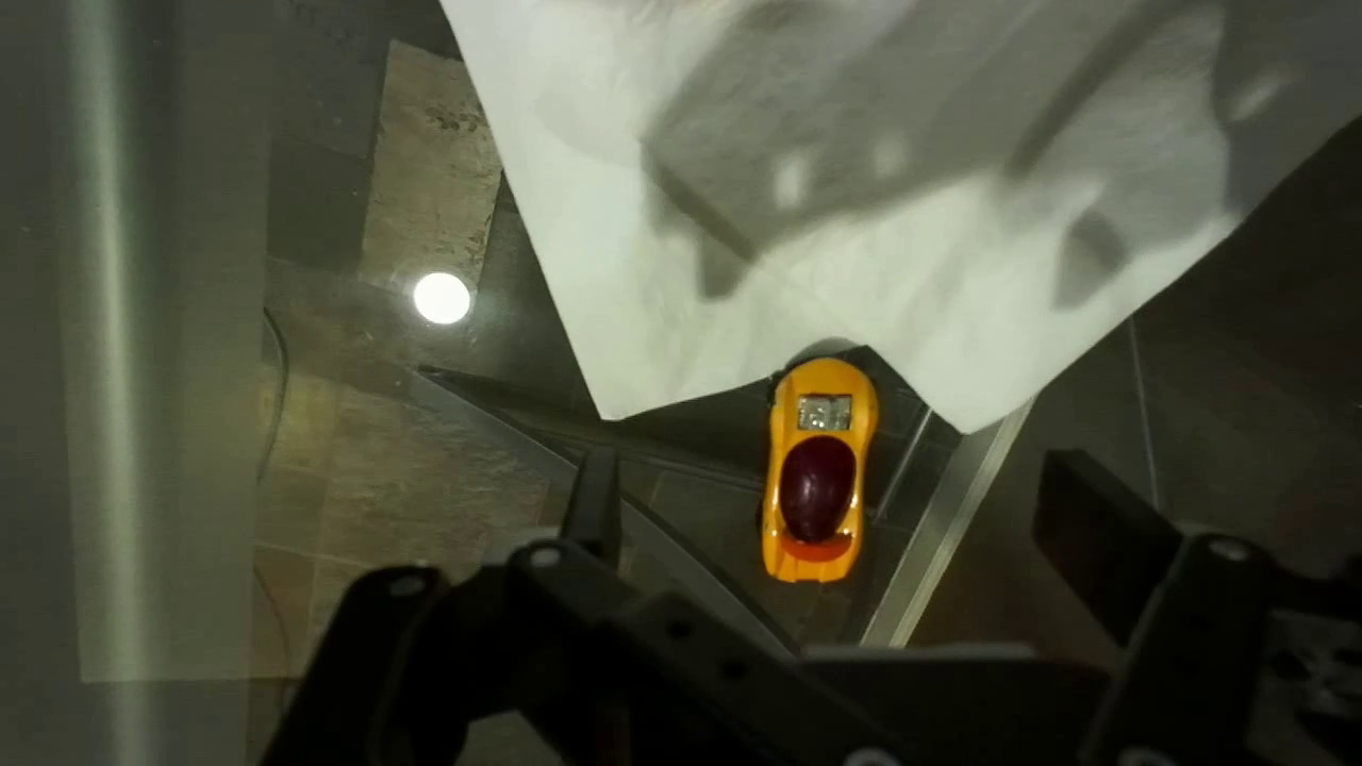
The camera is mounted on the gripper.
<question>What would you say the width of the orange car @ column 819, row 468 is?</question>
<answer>Roughly 27 mm.</answer>
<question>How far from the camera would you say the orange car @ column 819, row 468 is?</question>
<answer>Roughly 223 mm.</answer>
